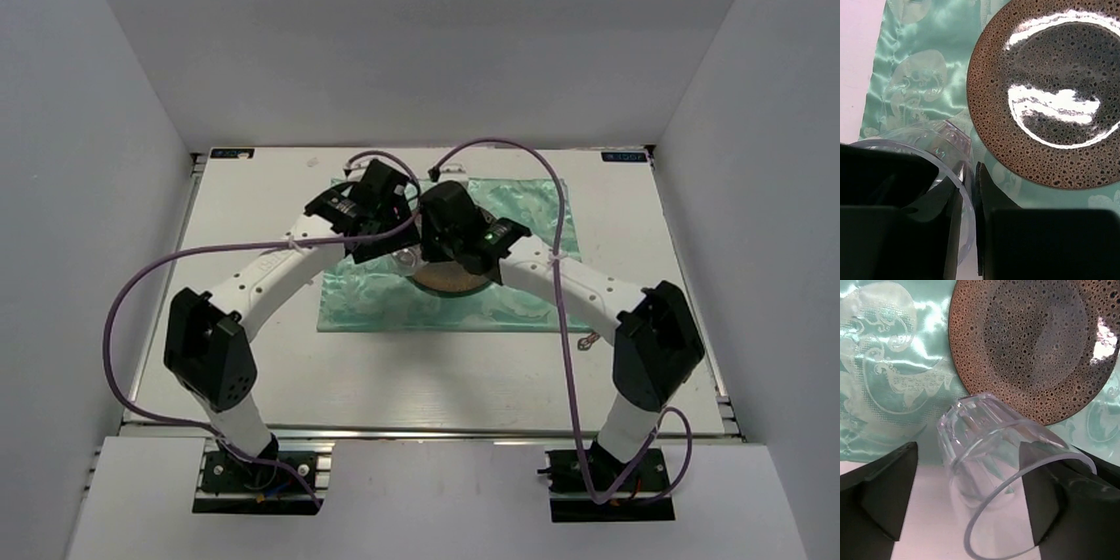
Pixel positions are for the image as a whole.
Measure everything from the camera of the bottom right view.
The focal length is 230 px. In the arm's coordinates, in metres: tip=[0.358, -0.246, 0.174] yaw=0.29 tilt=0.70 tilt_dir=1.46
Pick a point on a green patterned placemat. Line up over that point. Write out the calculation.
Green patterned placemat: at (864, 367)
Spot straight below the gripper: (935, 406)
Offset right in the picture ≈ -0.078 m
Offset up in the picture ≈ 0.049 m
Picture right, in the arm's axes = (cos(yaw), sin(yaw)) = (cos(0.29), sin(0.29)) = (0.958, 0.286)
Picture up, in the arm's axes = (-sin(yaw), cos(yaw)) = (-0.286, 0.958)
Move = offset right * picture right + offset up * picture up = -0.078 * (0.958, 0.286) + 0.049 * (-0.286, 0.958) = (-0.089, 0.025) m
Target = tip + move = (0.358, -0.246) + (-0.089, 0.025) = (0.269, -0.221) m
Distance to move = sqrt((-0.089)^2 + 0.025^2) = 0.092 m
Already lined up (within 0.02 m)? 0.092 >= 0.02, so no
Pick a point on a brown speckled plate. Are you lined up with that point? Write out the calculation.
Brown speckled plate: at (1036, 344)
Spot straight below the gripper: (935, 406)
Offset right in the picture ≈ 0.133 m
Offset up in the picture ≈ 0.078 m
Picture right, in the arm's axes = (cos(yaw), sin(yaw)) = (cos(0.29), sin(0.29)) = (0.958, 0.286)
Picture up, in the arm's axes = (-sin(yaw), cos(yaw)) = (-0.286, 0.958)
Move = offset right * picture right + offset up * picture up = 0.133 * (0.958, 0.286) + 0.078 * (-0.286, 0.958) = (0.105, 0.113) m
Target = tip + move = (0.358, -0.246) + (0.105, 0.113) = (0.463, -0.133) m
Distance to move = sqrt(0.105^2 + 0.113^2) = 0.154 m
Lined up (within 0.02 m)? 0.154 >= 0.02, so no
